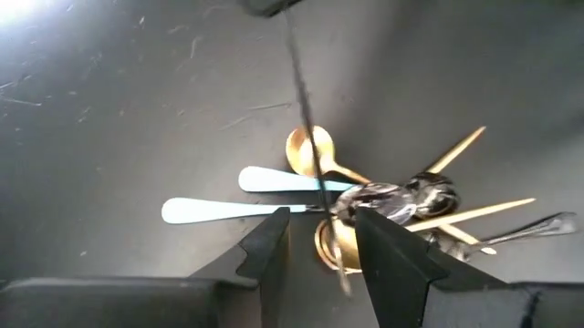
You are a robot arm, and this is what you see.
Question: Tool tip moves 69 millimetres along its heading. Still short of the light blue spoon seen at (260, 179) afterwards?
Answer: yes

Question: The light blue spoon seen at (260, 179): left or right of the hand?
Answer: left

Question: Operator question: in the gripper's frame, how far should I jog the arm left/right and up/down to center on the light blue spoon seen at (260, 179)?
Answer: 35 millimetres left and 26 millimetres down

